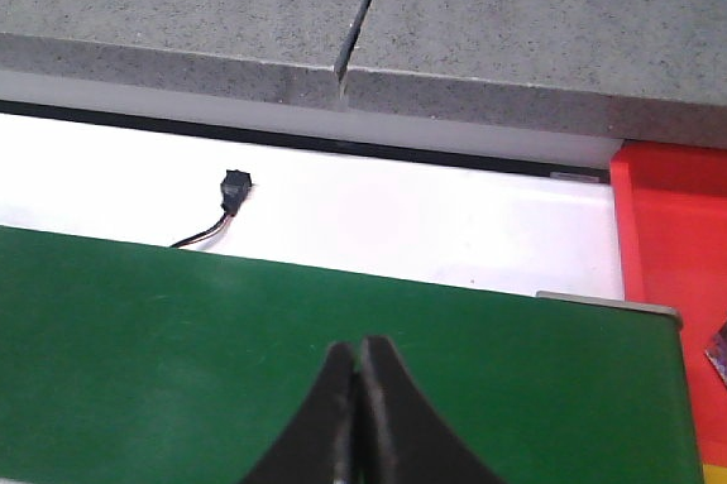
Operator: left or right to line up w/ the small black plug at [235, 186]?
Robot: left
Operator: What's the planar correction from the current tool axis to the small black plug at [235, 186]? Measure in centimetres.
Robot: 10.2 cm to the left, 8.2 cm down
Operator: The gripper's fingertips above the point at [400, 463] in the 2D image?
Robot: yes
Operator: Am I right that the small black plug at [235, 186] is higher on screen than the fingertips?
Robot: yes
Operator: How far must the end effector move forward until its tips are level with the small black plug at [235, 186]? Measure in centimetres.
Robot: 38.5 cm
